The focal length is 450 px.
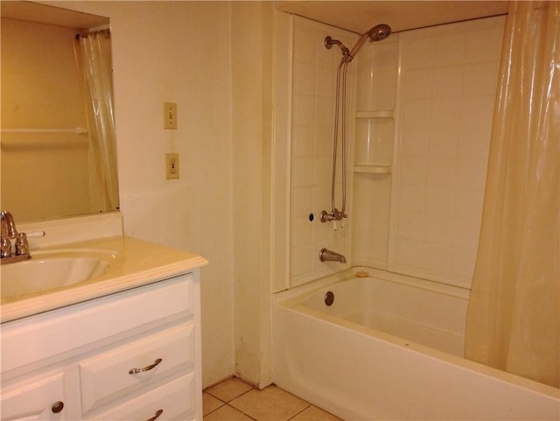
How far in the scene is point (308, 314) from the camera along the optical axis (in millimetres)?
1971

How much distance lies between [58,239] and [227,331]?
97 centimetres

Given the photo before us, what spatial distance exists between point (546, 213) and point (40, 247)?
159 centimetres

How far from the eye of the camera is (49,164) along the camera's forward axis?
155cm

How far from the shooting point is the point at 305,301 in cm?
215

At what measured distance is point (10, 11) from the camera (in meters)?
1.40

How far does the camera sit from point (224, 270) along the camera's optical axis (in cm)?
214

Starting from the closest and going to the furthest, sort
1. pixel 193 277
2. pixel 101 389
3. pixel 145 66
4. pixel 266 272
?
pixel 101 389 → pixel 193 277 → pixel 145 66 → pixel 266 272

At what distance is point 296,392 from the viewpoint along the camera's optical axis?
6.80 ft

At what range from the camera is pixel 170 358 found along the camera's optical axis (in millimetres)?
1320

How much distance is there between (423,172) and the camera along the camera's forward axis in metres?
2.27

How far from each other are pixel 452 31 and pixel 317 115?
74 cm

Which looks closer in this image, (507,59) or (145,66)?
(507,59)

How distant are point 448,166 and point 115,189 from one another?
1.53 meters

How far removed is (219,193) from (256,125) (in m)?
0.36

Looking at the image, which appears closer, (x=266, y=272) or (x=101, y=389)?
(x=101, y=389)

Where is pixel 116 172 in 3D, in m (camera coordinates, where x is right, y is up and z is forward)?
(-0.62, 0.14, 1.69)

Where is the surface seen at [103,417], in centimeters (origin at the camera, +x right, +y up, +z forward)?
(-47, -55, 119)

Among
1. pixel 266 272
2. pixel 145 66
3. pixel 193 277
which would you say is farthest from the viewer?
pixel 266 272

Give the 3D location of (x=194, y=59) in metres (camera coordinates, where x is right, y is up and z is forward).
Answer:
(-0.36, 0.64, 1.89)

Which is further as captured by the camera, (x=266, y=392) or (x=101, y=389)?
(x=266, y=392)

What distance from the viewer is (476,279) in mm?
1480

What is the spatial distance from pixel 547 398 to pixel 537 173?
66 centimetres
